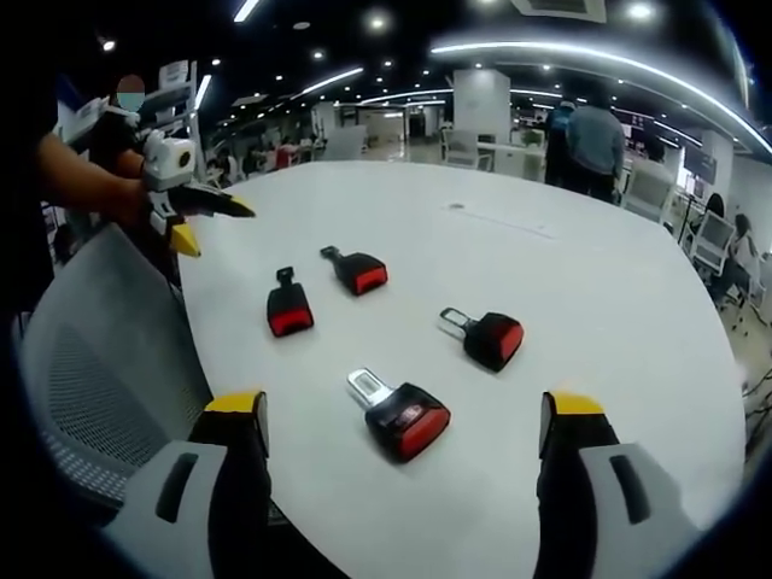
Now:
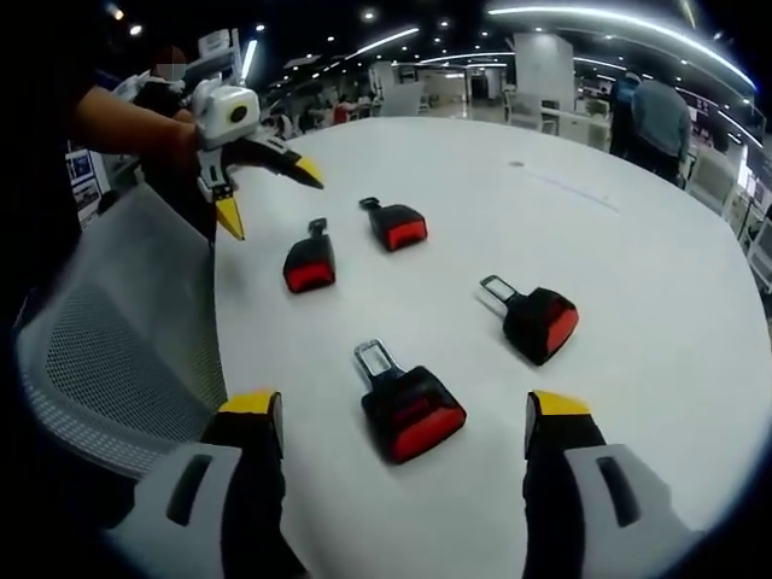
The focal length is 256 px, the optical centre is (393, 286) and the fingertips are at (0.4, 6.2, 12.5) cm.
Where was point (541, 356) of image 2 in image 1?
[498, 365]
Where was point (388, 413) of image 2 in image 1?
[390, 422]
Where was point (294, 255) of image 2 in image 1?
[273, 303]
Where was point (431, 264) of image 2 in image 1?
[394, 304]
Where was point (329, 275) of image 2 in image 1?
[309, 319]
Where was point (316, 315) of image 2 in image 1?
[303, 355]
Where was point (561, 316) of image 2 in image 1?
[509, 332]
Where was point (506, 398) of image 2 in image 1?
[476, 399]
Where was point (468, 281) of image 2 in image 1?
[429, 315]
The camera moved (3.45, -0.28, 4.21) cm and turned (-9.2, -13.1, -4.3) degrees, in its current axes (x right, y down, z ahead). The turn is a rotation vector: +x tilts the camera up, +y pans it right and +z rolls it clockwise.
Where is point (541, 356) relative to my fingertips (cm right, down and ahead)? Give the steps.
In image 1: (498, 365)
Lens distortion: too large to triangulate
Depth ≈ 15.8 cm
Right of the camera ≈ 10.7 cm
Down from the camera ≈ 5.0 cm
Offset = (right, down, depth) − fingertips = (10.7, 5.0, 15.8) − (0.4, 6.2, 12.5) = (10.3, -1.2, 3.3) cm
Is that point where the fingertips would close? no
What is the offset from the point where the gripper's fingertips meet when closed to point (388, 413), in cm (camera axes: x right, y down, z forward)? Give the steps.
In image 1: (390, 422)
Lens distortion: small
Without the rotation = (390, 422) rotated by (9.2, 13.1, 4.3) degrees = (439, 377)
Parallax in x = 439 − 388 = 51 px
Pixels from centre = 439 − 393 = 46 px
Depth = (focal length × move right − pixels from centre × move ahead) ÷ parallax = (256 × 3.45 − 46 × 4.21) ÷ 51 = (883.2 − 193.66) ÷ 51 = 689.54 ÷ 51 = 13.5 cm
Right of the camera ≈ -0.3 cm
Down from the camera ≈ 7.3 cm
Offset = (right, down, depth) − fingertips = (-0.3, 7.3, 13.5) − (0.4, 6.2, 12.5) = (-0.7, 1.1, 1.0) cm
Is that point where the fingertips would close? maybe
